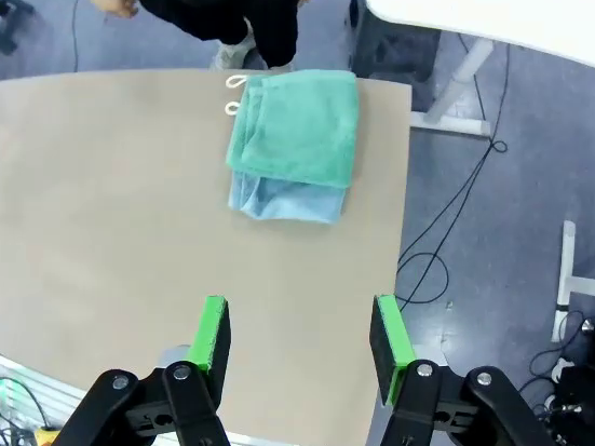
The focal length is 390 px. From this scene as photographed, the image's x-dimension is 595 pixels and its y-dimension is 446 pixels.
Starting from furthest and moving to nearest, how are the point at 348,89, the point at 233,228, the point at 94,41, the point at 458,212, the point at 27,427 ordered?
the point at 94,41 > the point at 458,212 > the point at 27,427 > the point at 233,228 > the point at 348,89

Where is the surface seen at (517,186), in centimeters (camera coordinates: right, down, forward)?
(89.5, -14.7, 141.4)

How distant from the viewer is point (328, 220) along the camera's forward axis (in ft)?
1.822

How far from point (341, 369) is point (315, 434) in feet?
0.395

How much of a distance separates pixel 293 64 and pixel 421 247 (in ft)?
2.948

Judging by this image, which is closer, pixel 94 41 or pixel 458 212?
pixel 458 212

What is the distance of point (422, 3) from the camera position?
2.001 ft

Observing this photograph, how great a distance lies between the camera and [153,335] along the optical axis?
60.2cm

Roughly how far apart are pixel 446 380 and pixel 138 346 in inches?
24.07

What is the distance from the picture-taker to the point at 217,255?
0.600 m

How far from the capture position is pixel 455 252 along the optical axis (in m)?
1.424

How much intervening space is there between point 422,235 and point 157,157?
109.7 cm

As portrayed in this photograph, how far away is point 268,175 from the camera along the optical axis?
53.1cm

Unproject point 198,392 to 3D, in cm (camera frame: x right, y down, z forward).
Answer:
(-2.5, 4.4, 9.2)

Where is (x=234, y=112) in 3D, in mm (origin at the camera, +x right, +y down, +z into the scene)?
(-100, -177, 608)

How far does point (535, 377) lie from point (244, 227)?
1.485 meters

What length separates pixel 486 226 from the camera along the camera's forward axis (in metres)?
1.418

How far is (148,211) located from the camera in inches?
24.23

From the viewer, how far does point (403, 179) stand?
1.905ft

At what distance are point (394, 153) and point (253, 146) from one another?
0.217 metres

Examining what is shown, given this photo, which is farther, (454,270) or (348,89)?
(454,270)

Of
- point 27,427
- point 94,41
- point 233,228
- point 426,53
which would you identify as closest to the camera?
point 233,228

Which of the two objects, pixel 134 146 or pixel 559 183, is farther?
pixel 559 183
